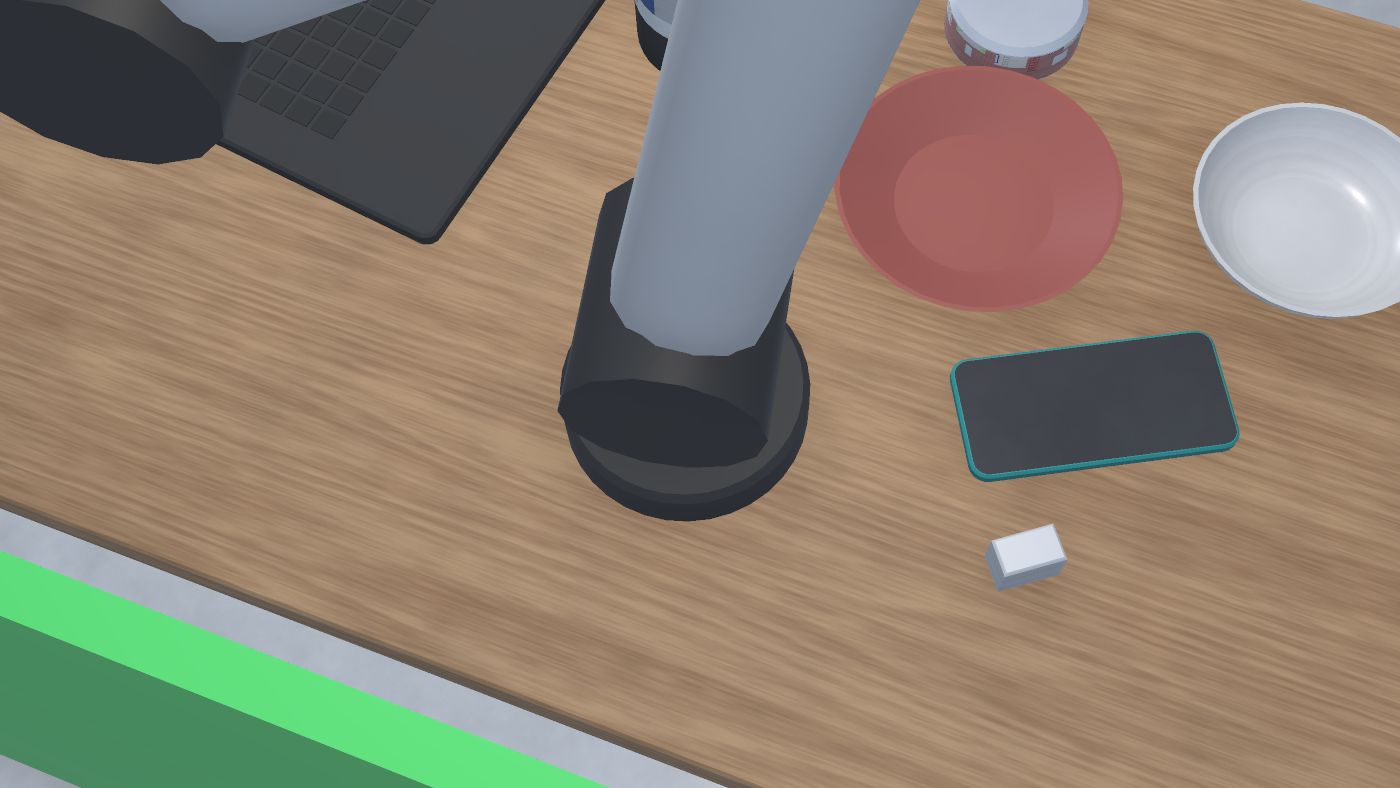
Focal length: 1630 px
Prompt: What's the depth of the spot at pixel 1382,16 in this frame (mm)?
Response: 1984

Prompt: What's the distance between the bowl at 1304,209 and the block at 1025,557 (mm)?
Response: 293

Prompt: the depth at the block at 1025,557 (mm)?
Response: 857

Prompt: I wonder if the spot at pixel 679,160 is further away from the camera than the plate at 980,189.
Response: no

Prompt: Need depth of the phone at 1093,406 from the camera. In mm, please.
Response: 914

